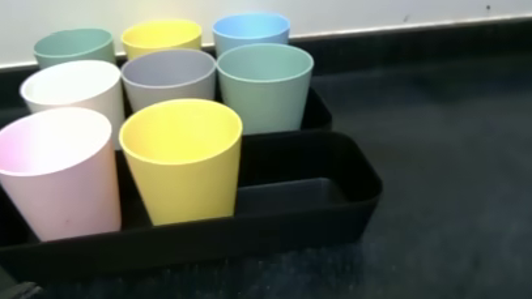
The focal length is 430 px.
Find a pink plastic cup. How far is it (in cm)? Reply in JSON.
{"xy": [47, 157], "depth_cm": 28.4}
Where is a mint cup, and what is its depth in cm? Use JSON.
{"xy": [266, 69], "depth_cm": 35.9}
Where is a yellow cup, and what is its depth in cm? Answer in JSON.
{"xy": [181, 133], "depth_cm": 29.2}
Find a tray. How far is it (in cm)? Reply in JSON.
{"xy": [309, 180], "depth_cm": 34.3}
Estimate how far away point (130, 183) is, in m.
0.332
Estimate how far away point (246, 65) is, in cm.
35.8
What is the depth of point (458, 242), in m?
0.294
